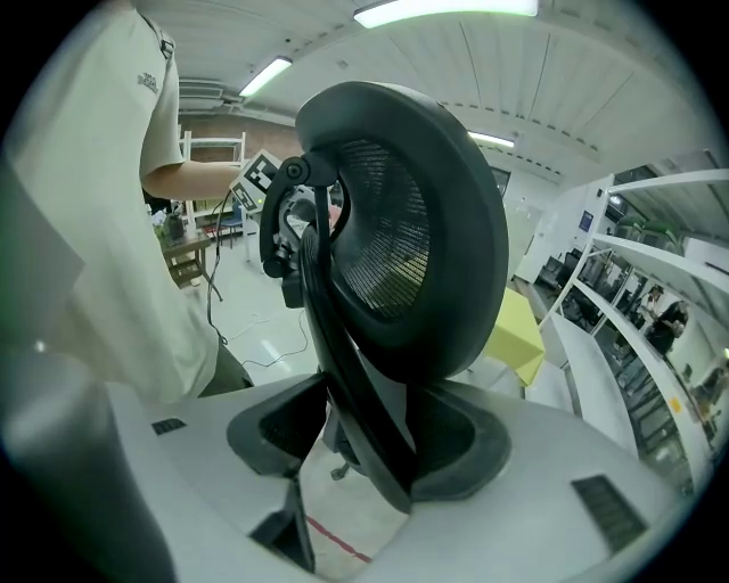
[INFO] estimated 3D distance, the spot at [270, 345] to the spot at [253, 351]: 0.14m
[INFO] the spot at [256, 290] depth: 1.75m
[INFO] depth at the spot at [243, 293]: 1.67m
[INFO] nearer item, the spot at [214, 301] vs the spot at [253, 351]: the spot at [253, 351]
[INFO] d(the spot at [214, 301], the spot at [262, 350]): 0.90m
